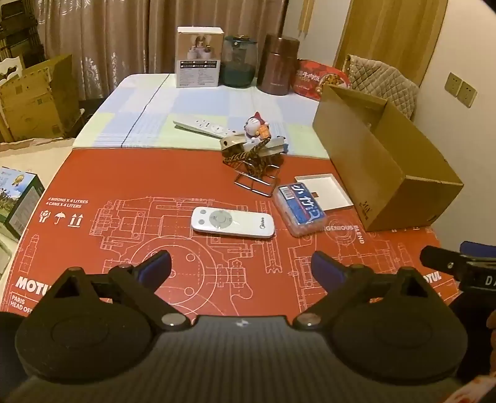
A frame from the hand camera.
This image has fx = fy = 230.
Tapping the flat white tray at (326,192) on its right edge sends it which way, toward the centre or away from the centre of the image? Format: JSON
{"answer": "toward the centre"}
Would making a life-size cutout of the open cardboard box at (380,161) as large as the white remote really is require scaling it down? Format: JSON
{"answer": "yes"}
